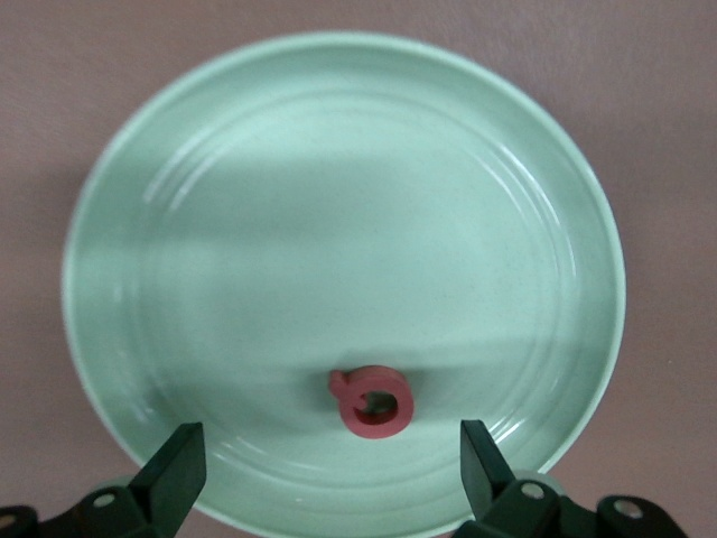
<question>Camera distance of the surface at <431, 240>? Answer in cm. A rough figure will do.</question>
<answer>16 cm from the camera.</answer>
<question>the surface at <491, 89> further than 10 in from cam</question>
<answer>no</answer>
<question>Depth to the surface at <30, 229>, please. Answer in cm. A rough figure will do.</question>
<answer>Close to 17 cm.</answer>
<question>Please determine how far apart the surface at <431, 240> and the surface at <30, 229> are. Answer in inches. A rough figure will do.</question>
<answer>Roughly 6 in in a straight line.</answer>
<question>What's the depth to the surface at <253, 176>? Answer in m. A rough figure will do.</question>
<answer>The depth is 0.16 m.</answer>
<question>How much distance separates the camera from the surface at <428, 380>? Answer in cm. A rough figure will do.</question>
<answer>Estimated at 18 cm.</answer>
